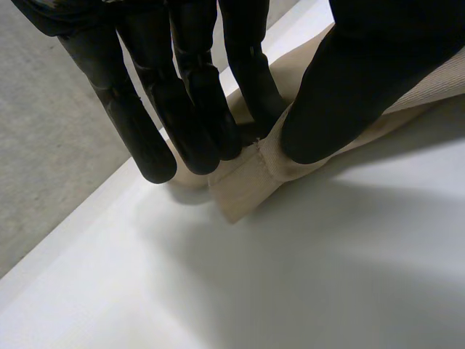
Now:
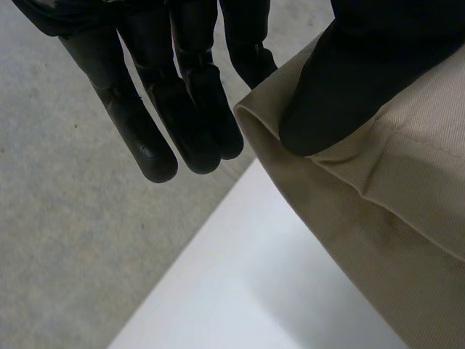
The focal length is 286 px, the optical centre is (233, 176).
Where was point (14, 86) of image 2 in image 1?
out of view
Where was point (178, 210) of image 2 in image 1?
[38, 184]
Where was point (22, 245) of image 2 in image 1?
out of view
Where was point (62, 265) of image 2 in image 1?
out of view
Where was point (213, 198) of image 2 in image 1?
[95, 175]
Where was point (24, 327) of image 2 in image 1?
out of view
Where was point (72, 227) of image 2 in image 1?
out of view
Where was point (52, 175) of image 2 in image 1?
out of view
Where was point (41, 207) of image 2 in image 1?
out of view
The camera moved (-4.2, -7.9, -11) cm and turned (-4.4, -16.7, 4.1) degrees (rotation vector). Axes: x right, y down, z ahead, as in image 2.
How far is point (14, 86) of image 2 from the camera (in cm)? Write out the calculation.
In image 1: out of view, so can't triangulate
Depth ≈ 49.6 cm
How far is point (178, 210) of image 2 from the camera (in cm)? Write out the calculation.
In image 1: (38, 184)
Lens distortion: small
Without the rotation = (38, 184) rotated by (4.4, 16.7, -4.1) degrees = (143, 172)
Disparity in y = 172 - 210 = -38 px
Pixels from centre = 172 - 176 = -4 px
Depth = (focal length * move down - pixels from centre * move ahead) / disparity = (286 * (-7.9) - (-4) * (-11)) / (-38) = (-2259.4 - 44) / (-38) = -2303.4 / (-38) = 60.6 cm
